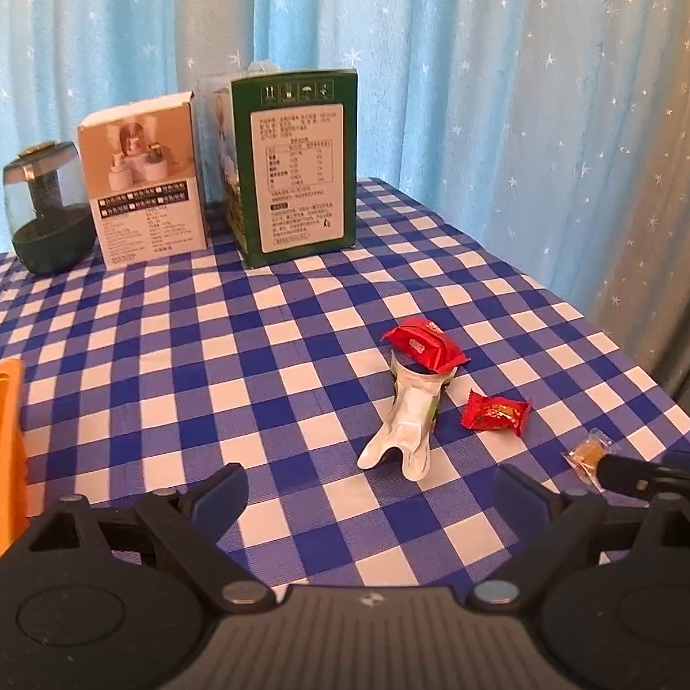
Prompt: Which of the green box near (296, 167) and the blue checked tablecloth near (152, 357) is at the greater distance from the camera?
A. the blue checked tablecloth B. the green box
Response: B.

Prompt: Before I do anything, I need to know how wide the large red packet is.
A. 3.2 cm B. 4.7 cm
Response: A.

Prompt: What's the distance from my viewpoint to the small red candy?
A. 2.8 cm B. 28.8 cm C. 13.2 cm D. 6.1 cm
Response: B.

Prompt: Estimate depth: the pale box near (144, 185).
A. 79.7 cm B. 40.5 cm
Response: B.

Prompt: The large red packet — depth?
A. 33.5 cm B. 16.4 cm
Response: A.

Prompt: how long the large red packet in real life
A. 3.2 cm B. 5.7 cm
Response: B.

